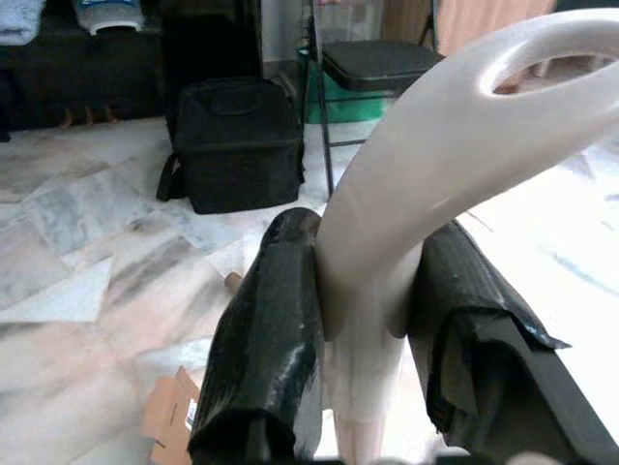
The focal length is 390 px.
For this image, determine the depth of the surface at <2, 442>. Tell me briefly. Estimated at 0.737 meters.
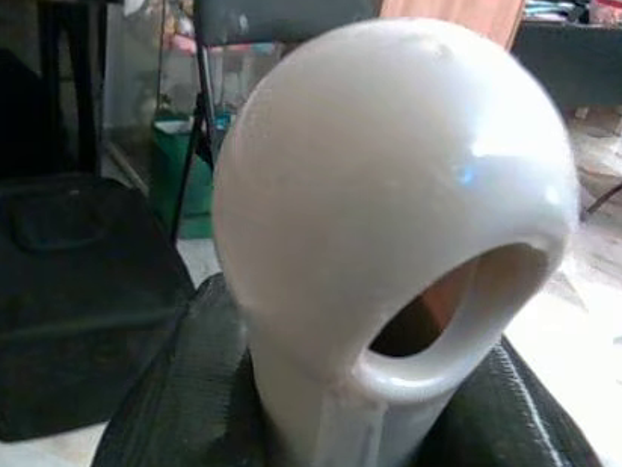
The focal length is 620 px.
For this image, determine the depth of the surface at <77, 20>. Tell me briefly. Estimated at 1.114 meters.
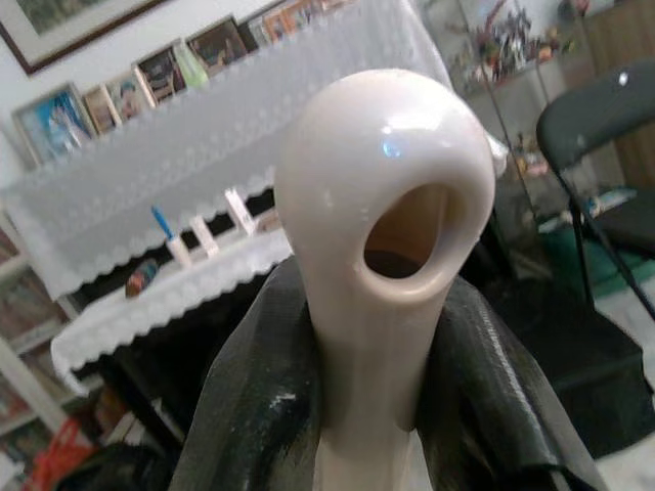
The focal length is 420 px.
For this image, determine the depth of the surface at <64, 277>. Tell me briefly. Estimated at 1.398 meters.
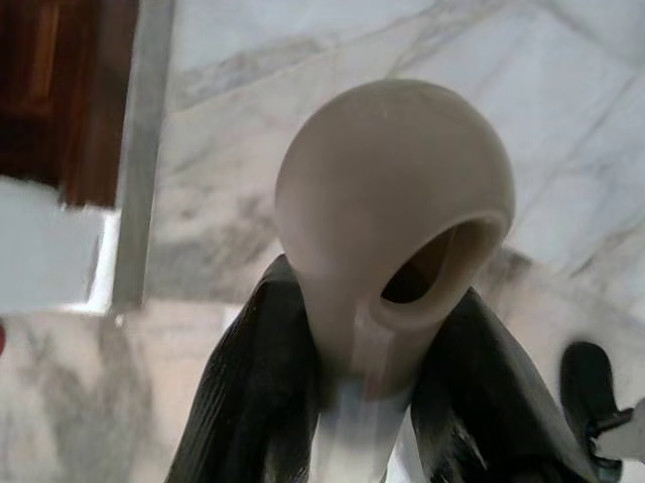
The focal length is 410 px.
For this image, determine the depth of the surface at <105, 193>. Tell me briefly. Estimated at 0.582 meters.
